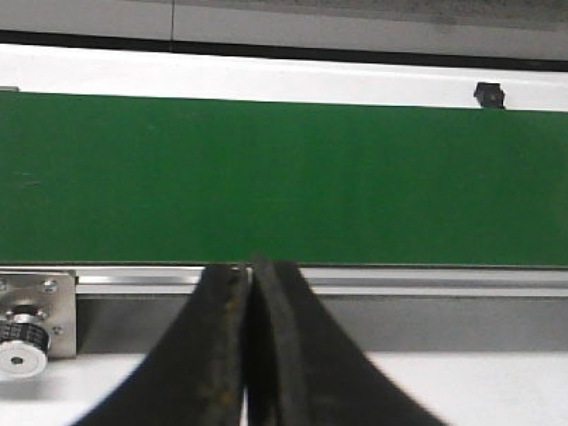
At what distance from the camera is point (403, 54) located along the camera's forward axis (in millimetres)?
667

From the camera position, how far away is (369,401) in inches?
3.05

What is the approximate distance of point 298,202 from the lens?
0.401 m

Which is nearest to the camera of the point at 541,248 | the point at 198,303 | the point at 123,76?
the point at 198,303

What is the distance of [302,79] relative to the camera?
0.629m

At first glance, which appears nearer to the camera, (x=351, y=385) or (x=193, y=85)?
(x=351, y=385)

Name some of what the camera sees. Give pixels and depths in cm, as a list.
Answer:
- pulley (17, 360): 34.6 cm
- aluminium rail (361, 284): 37.7 cm
- belt (248, 182): 40.9 cm

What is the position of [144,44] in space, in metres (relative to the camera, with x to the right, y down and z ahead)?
(-0.131, -0.158, 0.635)

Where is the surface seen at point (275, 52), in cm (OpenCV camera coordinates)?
(-0.8, -15.3, 65.3)

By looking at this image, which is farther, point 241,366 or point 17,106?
point 17,106

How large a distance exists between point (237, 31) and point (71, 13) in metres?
0.152

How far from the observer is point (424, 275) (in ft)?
1.243

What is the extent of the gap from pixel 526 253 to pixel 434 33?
32.0 cm

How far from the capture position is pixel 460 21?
642 mm

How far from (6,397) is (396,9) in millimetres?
455

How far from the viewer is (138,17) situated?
24.18 inches

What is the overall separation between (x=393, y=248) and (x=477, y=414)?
102 millimetres

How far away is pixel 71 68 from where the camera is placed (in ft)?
1.949
